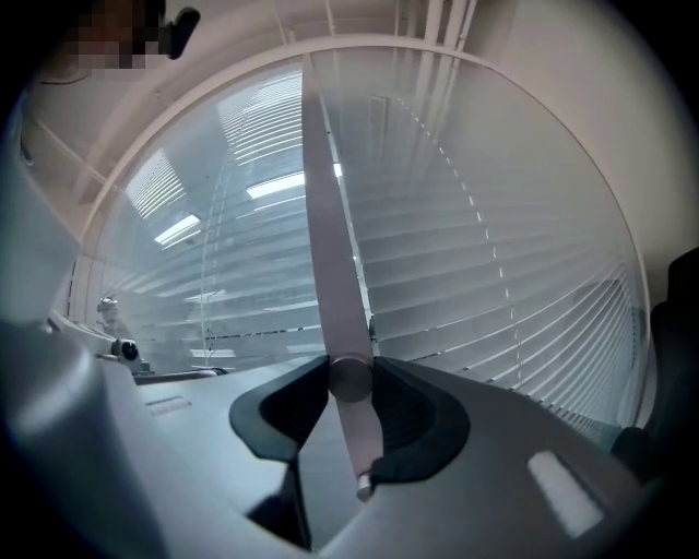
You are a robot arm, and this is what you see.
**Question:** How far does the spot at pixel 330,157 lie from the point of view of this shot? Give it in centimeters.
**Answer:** 13.4 cm

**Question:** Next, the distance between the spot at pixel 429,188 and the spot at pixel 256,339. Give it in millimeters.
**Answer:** 260 mm

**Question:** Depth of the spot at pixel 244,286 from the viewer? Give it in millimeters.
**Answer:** 163 mm

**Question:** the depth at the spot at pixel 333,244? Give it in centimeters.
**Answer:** 12.0 cm

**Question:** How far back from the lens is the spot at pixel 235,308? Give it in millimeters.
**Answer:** 158 mm

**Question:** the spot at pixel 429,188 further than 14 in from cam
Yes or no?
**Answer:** no

